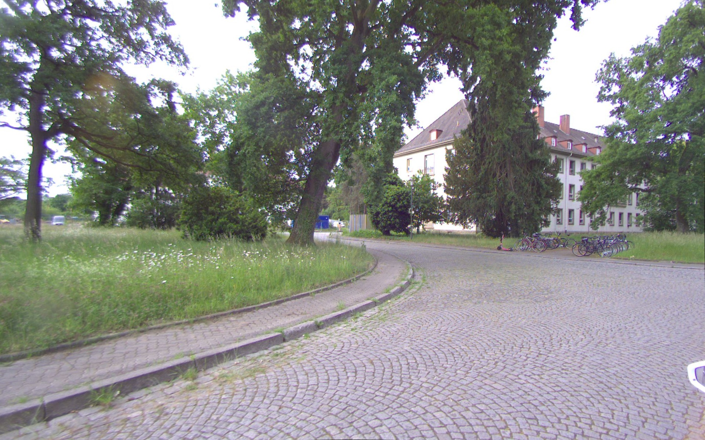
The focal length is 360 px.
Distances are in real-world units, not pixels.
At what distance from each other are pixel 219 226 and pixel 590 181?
37.8 m

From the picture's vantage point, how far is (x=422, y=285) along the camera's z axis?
374 inches

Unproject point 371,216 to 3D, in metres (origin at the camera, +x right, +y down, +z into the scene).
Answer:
(1.73, -0.57, 37.81)

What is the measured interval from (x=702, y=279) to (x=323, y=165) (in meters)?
13.6

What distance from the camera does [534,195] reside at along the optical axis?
1131 inches

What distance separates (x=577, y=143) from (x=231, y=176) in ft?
191

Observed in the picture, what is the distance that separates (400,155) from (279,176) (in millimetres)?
37287

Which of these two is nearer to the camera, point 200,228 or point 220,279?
point 220,279

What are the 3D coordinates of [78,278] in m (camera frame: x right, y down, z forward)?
(-4.20, 0.82, 5.49)

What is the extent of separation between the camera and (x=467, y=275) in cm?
1089

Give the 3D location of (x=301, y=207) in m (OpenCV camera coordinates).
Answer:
(-2.68, -0.74, 18.01)

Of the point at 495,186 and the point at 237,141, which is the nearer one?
the point at 237,141

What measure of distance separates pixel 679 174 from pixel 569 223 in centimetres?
2273

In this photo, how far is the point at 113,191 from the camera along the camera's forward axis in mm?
38629

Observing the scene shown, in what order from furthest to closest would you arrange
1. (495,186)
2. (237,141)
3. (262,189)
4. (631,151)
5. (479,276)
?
(631,151) → (495,186) → (262,189) → (237,141) → (479,276)

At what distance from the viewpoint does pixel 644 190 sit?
37264mm

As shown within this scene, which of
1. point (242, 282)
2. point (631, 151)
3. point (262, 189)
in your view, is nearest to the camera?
point (242, 282)

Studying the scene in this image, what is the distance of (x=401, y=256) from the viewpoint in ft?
53.8

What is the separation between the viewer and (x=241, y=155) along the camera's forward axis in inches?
586

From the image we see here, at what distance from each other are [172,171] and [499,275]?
2132 cm

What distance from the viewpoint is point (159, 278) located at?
620 centimetres

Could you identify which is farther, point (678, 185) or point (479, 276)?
point (678, 185)

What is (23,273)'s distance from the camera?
5.38m
